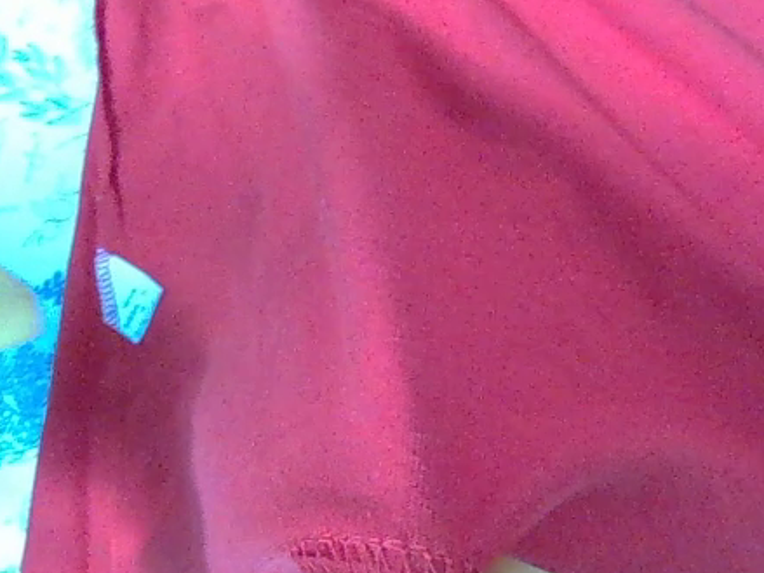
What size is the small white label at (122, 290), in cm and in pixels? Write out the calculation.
Real span ≈ 2.6 cm
Edges: (106, 323), (134, 267)
Apparent span = √((134 − 106)² + (323 − 267)²) = 63 px
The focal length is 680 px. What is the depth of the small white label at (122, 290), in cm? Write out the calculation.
Distance = focal length × real span / apparent span = 680 × 2.6 / 63 = 28.1 cm
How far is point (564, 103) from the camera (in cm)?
25.8
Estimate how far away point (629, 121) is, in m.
0.26
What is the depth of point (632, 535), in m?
0.20
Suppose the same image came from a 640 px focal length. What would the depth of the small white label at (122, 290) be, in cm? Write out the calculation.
Distance = focal length × real span / apparent span = 640 × 2.6 / 63 = 26.4 cm
